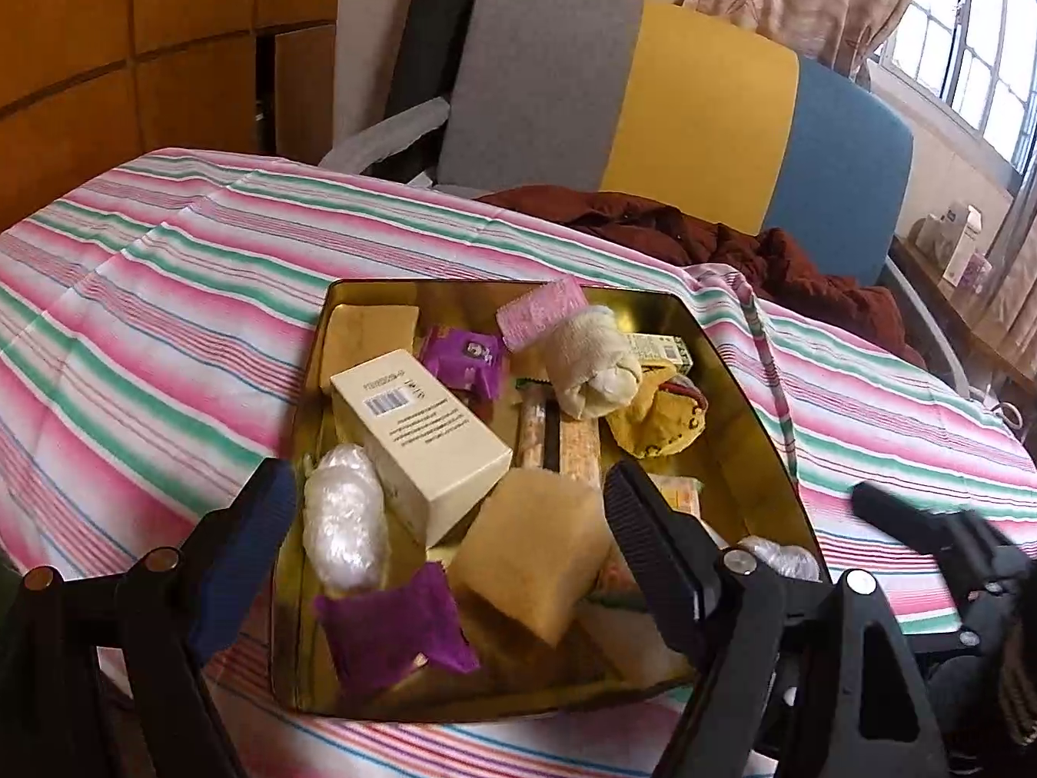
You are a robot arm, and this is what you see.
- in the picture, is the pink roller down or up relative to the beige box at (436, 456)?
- up
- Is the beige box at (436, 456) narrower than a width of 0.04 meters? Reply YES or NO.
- NO
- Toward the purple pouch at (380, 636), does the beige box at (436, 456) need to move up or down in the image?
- down
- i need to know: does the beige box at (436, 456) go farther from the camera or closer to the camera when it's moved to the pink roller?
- farther
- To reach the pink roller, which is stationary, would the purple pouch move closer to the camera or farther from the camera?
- farther
